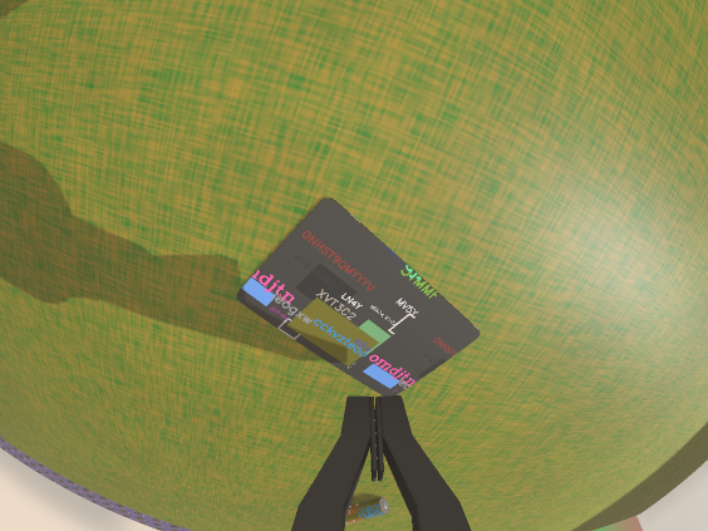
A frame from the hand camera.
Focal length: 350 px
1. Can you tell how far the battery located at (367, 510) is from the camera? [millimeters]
208 mm
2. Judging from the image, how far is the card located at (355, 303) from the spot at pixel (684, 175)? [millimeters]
159 mm
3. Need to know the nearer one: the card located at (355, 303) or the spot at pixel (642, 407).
the card located at (355, 303)
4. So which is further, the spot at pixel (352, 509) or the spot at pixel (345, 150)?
the spot at pixel (352, 509)
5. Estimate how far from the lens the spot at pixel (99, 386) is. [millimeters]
158 mm
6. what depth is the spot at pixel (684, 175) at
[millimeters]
102 mm
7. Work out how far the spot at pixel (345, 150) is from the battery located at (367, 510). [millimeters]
237 mm
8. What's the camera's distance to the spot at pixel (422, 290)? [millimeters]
126 mm
